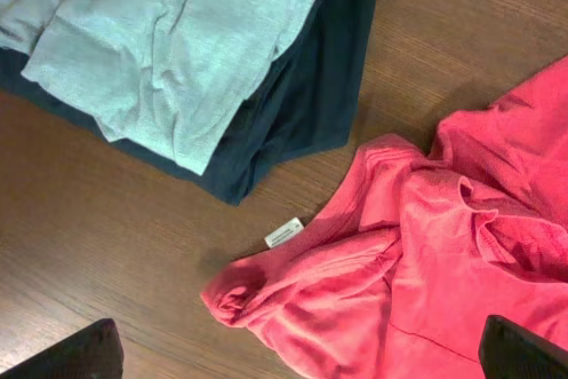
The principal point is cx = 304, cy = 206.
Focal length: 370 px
[request] How is the small white tag positioned relative to the camera? Give its x, y, z in centimetres, where the axes are x right, y down, z forward.
[reply] [-1.8, 2.4, 31.3]
